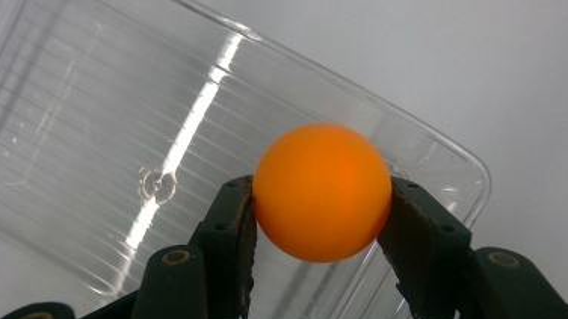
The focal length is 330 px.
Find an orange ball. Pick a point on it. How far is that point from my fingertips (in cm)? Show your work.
Where the fingertips would meet: at (318, 203), depth: about 11.4 cm
Orange ball: at (322, 186), depth: about 7.6 cm
Ahead = object depth - fingertip depth = 7.6 - 11.4 = -3.8 cm
Right of the fingertips: about -0.2 cm
Down from the fingertips: about -0.6 cm
Straight-line distance = sqrt(ahead^2 + right^2 + down^2) = sqrt((-3.8)^2 + (-0.2)^2 + (-0.6)^2) = 3.9 cm
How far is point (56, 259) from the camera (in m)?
0.204
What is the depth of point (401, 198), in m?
0.080
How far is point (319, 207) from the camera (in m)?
0.076
